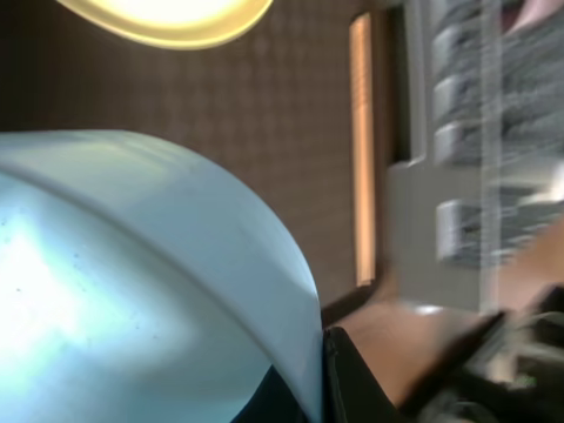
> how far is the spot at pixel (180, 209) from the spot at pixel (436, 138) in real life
Approximately 31.2cm.
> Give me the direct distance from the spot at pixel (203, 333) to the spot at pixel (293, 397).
Approximately 8.4cm.
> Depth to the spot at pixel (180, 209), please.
Approximately 7.5cm.
